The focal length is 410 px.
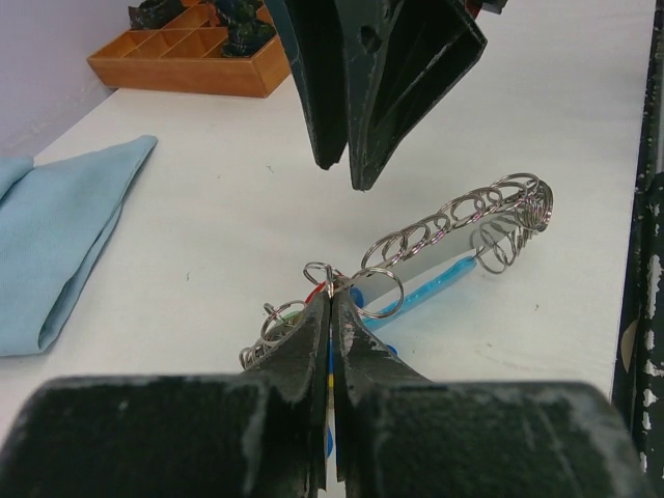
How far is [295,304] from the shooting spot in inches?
11.56

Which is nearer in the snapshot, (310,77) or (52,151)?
(310,77)

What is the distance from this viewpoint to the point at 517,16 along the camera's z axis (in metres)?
0.485

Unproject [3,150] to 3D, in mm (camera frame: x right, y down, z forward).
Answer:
(-460, -134, 551)

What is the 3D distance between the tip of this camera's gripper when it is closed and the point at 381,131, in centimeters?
7.5

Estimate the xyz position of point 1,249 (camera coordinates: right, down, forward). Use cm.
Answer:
(-29.7, 0.1, 35.3)

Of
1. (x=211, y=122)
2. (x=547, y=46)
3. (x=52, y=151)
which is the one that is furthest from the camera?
(x=52, y=151)

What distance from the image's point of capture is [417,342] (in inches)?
10.03

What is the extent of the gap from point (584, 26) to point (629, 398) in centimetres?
41.0

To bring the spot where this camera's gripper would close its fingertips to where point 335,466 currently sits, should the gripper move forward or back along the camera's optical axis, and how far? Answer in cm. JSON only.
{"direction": "back", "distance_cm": 4.6}

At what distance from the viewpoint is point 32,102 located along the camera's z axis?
1.875ft

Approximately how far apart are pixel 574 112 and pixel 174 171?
402 mm

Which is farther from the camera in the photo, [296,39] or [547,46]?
[547,46]

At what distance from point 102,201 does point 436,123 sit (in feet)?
1.141

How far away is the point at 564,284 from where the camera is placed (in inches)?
10.07

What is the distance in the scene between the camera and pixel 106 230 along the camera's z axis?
1.303 ft

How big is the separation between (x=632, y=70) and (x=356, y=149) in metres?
0.357

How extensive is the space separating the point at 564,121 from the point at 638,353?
214 mm

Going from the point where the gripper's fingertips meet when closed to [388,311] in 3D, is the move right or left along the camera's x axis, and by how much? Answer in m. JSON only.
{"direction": "right", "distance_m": 0.035}

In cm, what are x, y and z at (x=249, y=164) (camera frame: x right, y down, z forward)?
(-9.2, -8.7, 42.1)

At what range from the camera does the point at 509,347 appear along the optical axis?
0.239m

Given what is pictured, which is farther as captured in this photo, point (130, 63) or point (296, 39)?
point (130, 63)

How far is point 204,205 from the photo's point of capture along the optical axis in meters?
0.395

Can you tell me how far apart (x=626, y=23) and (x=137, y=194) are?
551mm

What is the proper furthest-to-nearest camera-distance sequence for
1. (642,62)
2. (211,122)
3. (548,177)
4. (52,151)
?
1. (52,151)
2. (211,122)
3. (642,62)
4. (548,177)

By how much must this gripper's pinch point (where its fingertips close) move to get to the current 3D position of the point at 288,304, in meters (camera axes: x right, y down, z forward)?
(-0.032, 0.020, 0.134)

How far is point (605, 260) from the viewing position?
0.260 m
